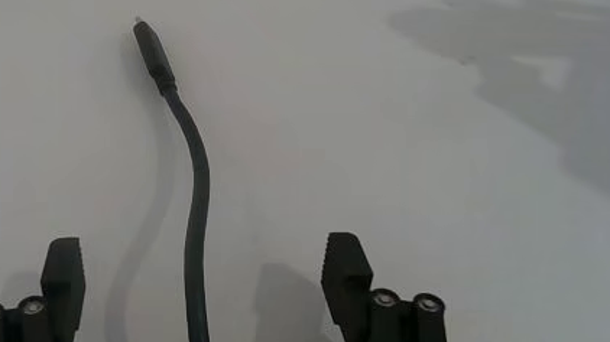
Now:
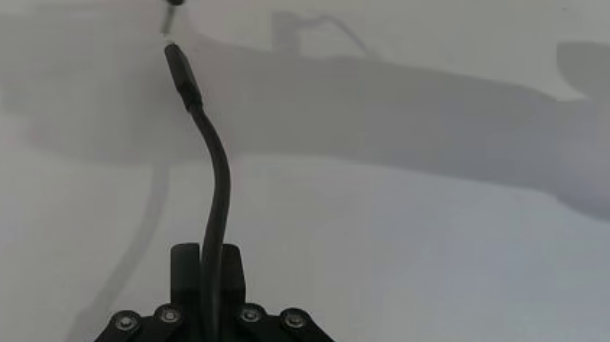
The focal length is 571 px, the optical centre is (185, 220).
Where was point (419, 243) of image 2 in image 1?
out of view
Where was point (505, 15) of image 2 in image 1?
out of view
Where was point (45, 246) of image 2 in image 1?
[268, 251]
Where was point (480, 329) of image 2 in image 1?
out of view
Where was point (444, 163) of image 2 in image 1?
out of view
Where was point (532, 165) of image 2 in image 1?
out of view
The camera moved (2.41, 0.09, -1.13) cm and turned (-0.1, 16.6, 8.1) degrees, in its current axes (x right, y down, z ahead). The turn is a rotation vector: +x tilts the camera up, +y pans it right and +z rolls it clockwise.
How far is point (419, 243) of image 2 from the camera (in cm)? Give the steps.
In image 1: out of view, so can't triangulate
Depth by eye ≈ 22.4 cm
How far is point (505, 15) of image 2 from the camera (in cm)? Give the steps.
In image 1: out of view, so can't triangulate
Depth by eye ≈ 30.4 cm
